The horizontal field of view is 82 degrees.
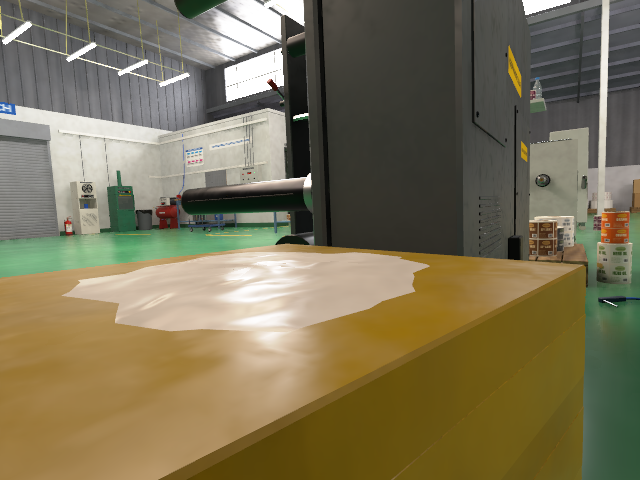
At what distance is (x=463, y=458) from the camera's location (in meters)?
0.180

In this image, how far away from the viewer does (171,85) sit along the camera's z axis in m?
12.203

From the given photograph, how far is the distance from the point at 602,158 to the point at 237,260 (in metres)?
8.910

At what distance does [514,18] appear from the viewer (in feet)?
3.327

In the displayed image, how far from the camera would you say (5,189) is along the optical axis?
8.609m

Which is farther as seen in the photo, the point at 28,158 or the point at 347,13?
the point at 28,158

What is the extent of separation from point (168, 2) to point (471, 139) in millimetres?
10831

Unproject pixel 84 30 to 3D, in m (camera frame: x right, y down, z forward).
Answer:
(-6.440, -5.729, 10.000)

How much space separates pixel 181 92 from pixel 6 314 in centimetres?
1402.2

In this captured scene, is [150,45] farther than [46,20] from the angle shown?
Yes

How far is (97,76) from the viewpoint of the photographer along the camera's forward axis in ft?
33.762

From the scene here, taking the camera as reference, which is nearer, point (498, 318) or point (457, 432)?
point (457, 432)

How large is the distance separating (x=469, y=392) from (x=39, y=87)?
12.105m

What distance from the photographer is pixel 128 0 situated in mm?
8792

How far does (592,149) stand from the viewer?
995.8 cm

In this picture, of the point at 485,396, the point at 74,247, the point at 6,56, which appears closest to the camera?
the point at 485,396

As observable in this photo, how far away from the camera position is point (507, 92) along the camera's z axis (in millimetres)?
922

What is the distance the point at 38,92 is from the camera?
9.155 meters

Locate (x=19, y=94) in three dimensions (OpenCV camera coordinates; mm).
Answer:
(-7264, -3517, 8840)

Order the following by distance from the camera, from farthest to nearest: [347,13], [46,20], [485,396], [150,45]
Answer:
1. [150,45]
2. [46,20]
3. [347,13]
4. [485,396]

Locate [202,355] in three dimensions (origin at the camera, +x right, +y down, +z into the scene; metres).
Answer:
(-0.050, 0.049, 0.156)

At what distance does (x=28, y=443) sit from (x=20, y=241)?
9.955 m

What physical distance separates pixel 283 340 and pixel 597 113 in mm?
12686
